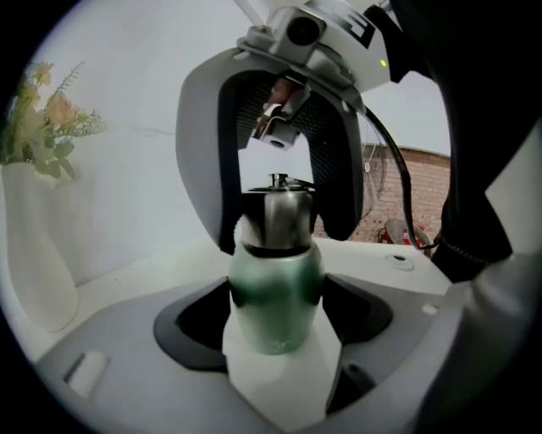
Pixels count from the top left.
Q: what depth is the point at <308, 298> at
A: about 92 mm
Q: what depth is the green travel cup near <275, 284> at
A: about 83 mm
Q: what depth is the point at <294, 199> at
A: about 81 mm
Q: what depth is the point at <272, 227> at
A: about 84 mm
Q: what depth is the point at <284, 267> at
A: about 84 mm
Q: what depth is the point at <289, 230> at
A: about 85 mm
